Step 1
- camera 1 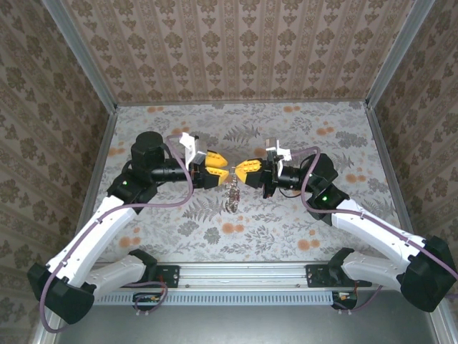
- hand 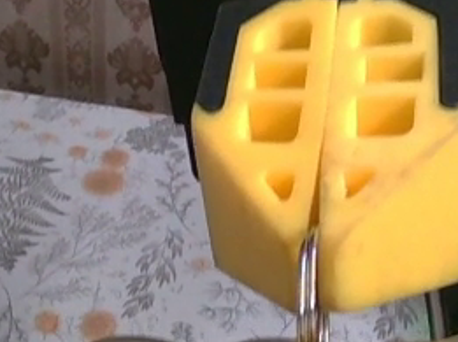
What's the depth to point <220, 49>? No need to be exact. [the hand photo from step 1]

Point <220, 49> is at a depth of 137 mm.

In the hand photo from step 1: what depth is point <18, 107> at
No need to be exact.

Measured from the camera, point <18, 107> is 762 mm away.

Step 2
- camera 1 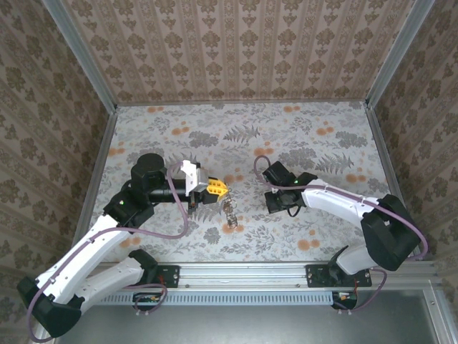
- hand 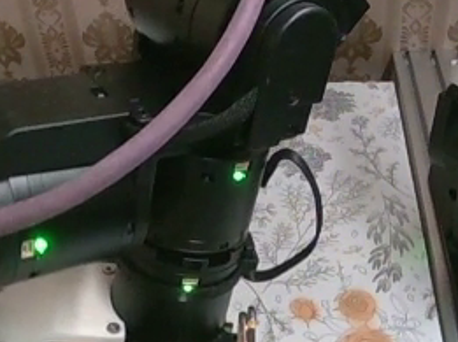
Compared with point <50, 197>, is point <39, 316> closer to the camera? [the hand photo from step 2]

No

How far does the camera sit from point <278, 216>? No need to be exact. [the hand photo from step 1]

The camera's distance to point <278, 216> comes out to 106 mm.

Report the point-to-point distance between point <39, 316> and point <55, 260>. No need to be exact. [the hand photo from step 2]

Measured point to point, point <39, 316> and point <55, 260> are 75 mm apart.

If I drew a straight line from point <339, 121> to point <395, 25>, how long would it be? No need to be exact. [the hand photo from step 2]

The 3D distance between point <339, 121> and point <395, 25> comes to 158 mm.

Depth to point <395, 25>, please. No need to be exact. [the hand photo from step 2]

From the look of it, point <395, 25> is 761 mm from the camera.

